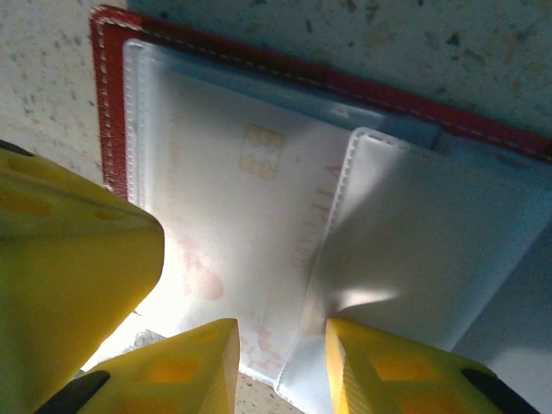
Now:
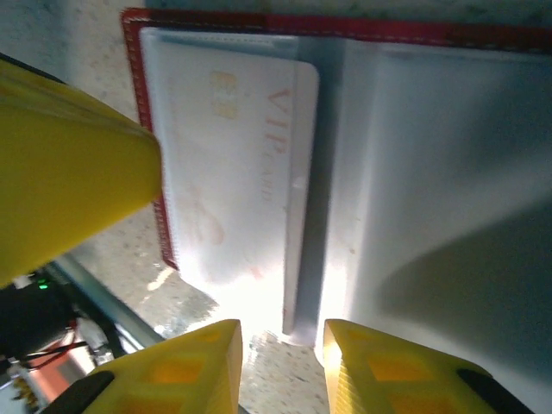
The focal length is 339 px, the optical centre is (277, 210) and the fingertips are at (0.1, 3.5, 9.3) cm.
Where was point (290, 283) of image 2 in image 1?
[304, 343]
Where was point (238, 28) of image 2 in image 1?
[285, 77]
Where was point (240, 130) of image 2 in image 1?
[276, 193]
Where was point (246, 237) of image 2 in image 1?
[255, 297]
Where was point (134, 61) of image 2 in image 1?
[104, 73]
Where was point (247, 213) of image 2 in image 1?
[265, 276]
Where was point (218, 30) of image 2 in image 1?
[256, 73]
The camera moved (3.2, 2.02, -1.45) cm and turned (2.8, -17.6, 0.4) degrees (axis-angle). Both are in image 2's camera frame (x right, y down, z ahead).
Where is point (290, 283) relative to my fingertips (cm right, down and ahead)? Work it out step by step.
Match in image 1: (304, 343)
Lens distortion: small
Corrected for the turn = (304, 343) rotated by (-2.8, 17.6, -0.4) degrees = (418, 373)
Shift in x = 418 − 290 = 128 px
Pixels from centre = 418 − 277 = 141 px
Depth = (focal length × move right − pixels from centre × move ahead) ÷ shift = (339 × 3.2 − 141 × (-1.45)) ÷ 128 = (1084.8 − (-204.45)) ÷ 128 = 1289.25 ÷ 128 = 10.1 cm
Right of the camera = (x − centre x) × depth ÷ focal length = (290 − 277) × 10.1 ÷ 339 = 0.4 cm
Down from the camera = (y − centre y) × depth ÷ focal length = (283 − 210) × 10.1 ÷ 339 = 2.2 cm
From the fingertips = (right, down, depth) − fingertips = (0.4, 2.2, 10.1) − (0.1, 3.5, 9.3) = (0.3, -1.3, 0.8) cm
Would closing now pinch that exact spot? maybe
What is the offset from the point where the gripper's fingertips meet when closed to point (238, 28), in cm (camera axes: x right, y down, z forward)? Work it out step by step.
Match in image 1: (285, 77)
Lens distortion: small
Corrected for the turn = (285, 77) rotated by (-2.8, 17.6, -0.4) degrees = (391, 89)
Shift in x = 391 − 238 = 153 px
Pixels from centre = 391 − 277 = 114 px
Depth = (focal length × move right − pixels from centre × move ahead) ÷ shift = (339 × 3.2 − 114 × (-1.45)) ÷ 153 = (1084.8 − (-165.3)) ÷ 153 = 1250.1 ÷ 153 = 8.2 cm
Right of the camera = (x − centre x) × depth ÷ focal length = (238 − 277) × 8.2 ÷ 339 = -0.9 cm
Down from the camera = (y − centre y) × depth ÷ focal length = (28 − 210) × 8.2 ÷ 339 = -4.4 cm
From the fingertips = (right, down, depth) − fingertips = (-0.9, -4.4, 8.2) − (0.1, 3.5, 9.3) = (-1.0, -7.9, -1.1) cm
Would closing now pinch that exact spot? no
